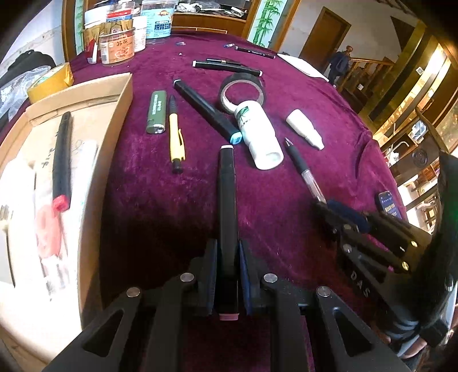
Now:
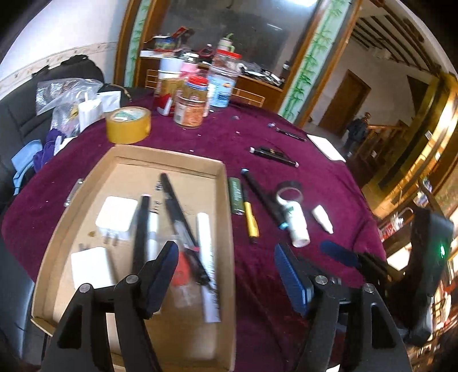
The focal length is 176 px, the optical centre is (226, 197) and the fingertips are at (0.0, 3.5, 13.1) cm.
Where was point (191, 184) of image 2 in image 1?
[96, 113]
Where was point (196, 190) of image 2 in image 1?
[99, 118]
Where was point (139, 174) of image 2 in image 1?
[48, 127]
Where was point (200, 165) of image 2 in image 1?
[106, 87]
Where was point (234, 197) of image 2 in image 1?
[152, 111]
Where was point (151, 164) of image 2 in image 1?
[60, 111]
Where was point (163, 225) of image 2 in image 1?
[46, 176]
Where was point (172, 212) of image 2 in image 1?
[55, 155]
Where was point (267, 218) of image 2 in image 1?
[209, 130]
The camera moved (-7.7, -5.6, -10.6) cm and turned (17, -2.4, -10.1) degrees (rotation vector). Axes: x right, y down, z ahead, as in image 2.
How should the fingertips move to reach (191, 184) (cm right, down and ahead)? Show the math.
In image 1: (96, 113)
Lens distortion: too large to triangulate
Depth by eye ≈ 29.3 cm
Right of the camera = (x - centre x) * depth / focal length = (191 - 226) * 29.3 / 176 = -5.8 cm
Down from the camera = (y - centre y) * depth / focal length = (184 - 197) * 29.3 / 176 = -2.2 cm
Offset = (right, down, depth) - fingertips = (-5.8, -2.2, 29.3) - (0.0, 3.5, 13.1) = (-5.8, -5.7, 16.2) cm
Between the fingers? no
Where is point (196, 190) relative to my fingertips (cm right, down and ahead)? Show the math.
In image 1: (99, 118)
Lens distortion: too large to triangulate
Depth by eye ≈ 28.7 cm
Right of the camera = (x - centre x) * depth / focal length = (196 - 226) * 28.7 / 176 = -4.9 cm
Down from the camera = (y - centre y) * depth / focal length = (190 - 197) * 28.7 / 176 = -1.1 cm
Offset = (right, down, depth) - fingertips = (-4.9, -1.1, 28.7) - (0.0, 3.5, 13.1) = (-4.9, -4.6, 15.6) cm
Between the fingers? no
